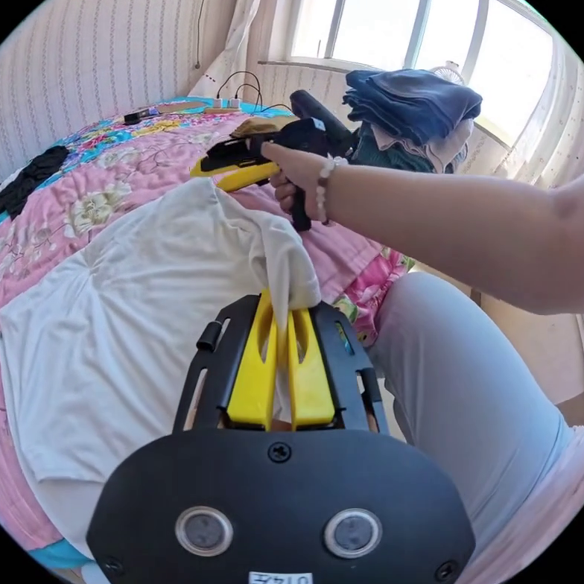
The z-distance from the camera to the spot at pixel x=323, y=238 is 13.2 inches.
The spot at pixel x=422, y=131 lies at a distance from the spot at pixel x=128, y=427 of about 29.5 inches.
The camera is separated from the spot at pixel x=101, y=264 by 9.4 inches.
The spot at pixel x=378, y=130 is at a depth of 16.8 inches.
The 3D distance between the spot at pixel x=378, y=130 and the spot at pixel x=138, y=429 comes to 28.9 inches.
Looking at the spot at pixel x=422, y=131 and the spot at pixel x=239, y=376, the one further back is the spot at pixel x=422, y=131.
The depth of the spot at pixel x=138, y=429 is 6.1 inches.
distance from the spot at pixel x=323, y=238 to the spot at pixel x=239, y=376 is roughly 11.6 inches
